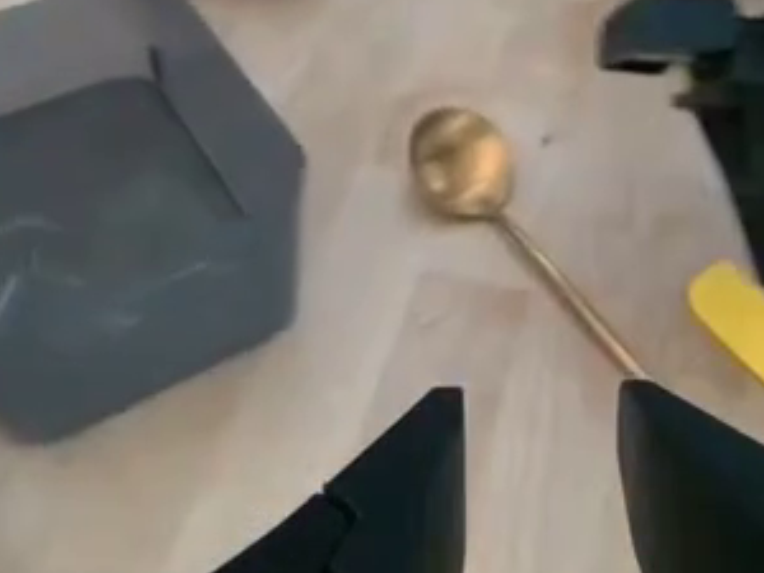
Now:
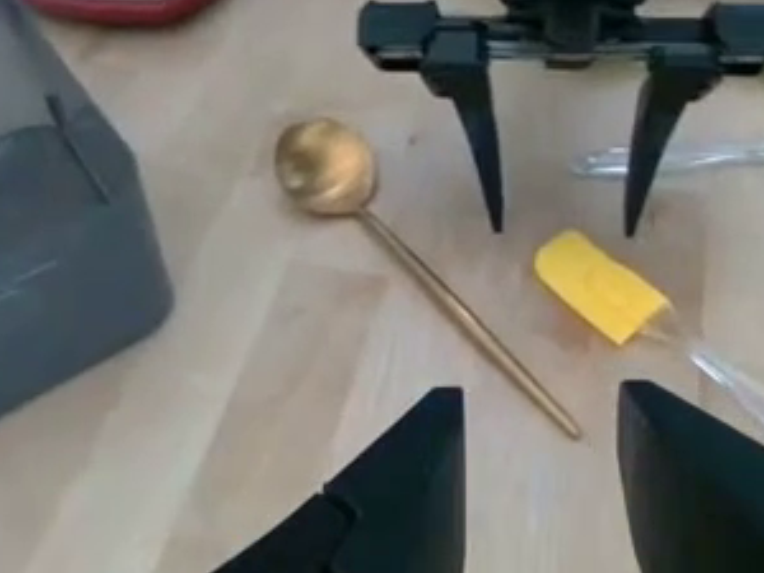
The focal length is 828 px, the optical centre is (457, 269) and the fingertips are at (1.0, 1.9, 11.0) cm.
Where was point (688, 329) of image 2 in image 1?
out of view
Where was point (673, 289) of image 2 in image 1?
out of view
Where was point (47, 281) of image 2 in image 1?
[195, 281]
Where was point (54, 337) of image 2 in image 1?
[183, 338]
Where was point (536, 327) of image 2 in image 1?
[690, 365]
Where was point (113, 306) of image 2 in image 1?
[239, 310]
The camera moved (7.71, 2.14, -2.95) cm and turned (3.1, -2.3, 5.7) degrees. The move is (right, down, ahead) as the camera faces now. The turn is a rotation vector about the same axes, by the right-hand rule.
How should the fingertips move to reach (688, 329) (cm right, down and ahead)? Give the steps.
In image 1: out of view, so can't triangulate
Depth ≈ 34.9 cm
Right of the camera = (x − centre x) × depth ÷ focal length = (688 − 457) × 34.9 ÷ 828 = 9.7 cm
Down from the camera = (y − centre y) × depth ÷ focal length = (329 − 269) × 34.9 ÷ 828 = 2.5 cm
From the fingertips = (right, down, depth) − fingertips = (9.7, 2.5, 34.9) − (1.0, 1.9, 11.0) = (8.7, 0.6, 23.9) cm
If I closed now, would that point be between the fingertips? no
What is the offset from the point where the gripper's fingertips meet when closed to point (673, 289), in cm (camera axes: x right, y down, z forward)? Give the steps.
In image 1: out of view, so can't triangulate
Depth ≈ 36.3 cm
Right of the camera = (x − centre x) × depth ÷ focal length = (673 − 457) × 36.3 ÷ 828 = 9.5 cm
Down from the camera = (y − centre y) × depth ÷ focal length = (289 − 269) × 36.3 ÷ 828 = 0.9 cm
From the fingertips = (right, down, depth) − fingertips = (9.5, 0.9, 36.3) − (1.0, 1.9, 11.0) = (8.5, -1.0, 25.3) cm
If I closed now, would that point be between the fingertips? no
